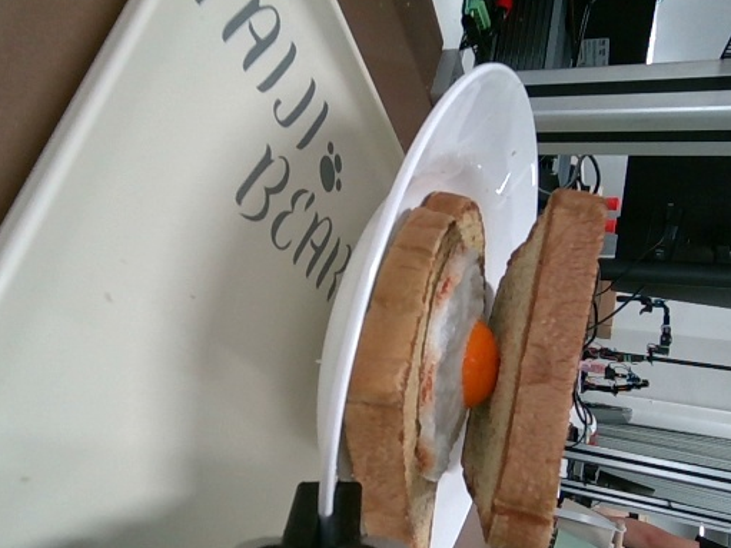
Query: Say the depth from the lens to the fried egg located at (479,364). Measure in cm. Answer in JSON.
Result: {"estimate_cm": 19.1}
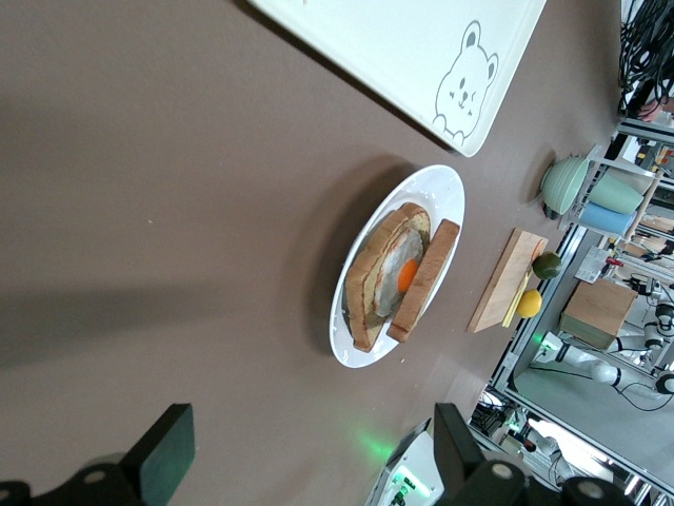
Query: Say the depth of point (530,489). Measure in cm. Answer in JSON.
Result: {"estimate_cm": 9.9}
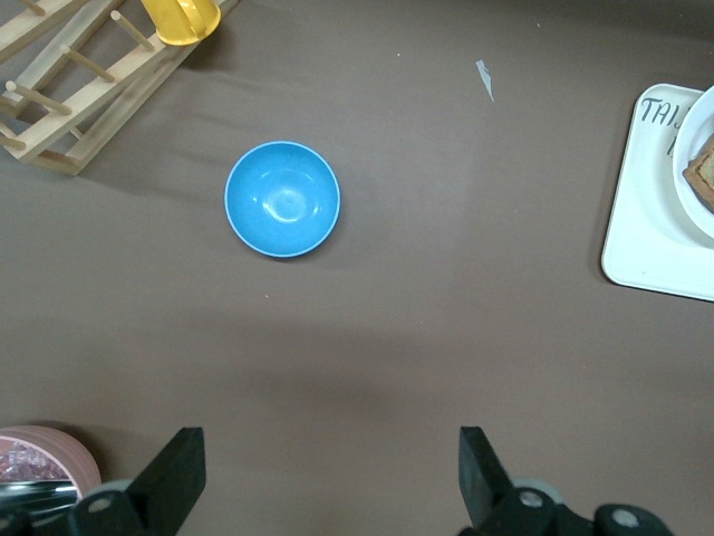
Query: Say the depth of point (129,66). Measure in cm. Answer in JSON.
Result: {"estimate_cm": 48.3}
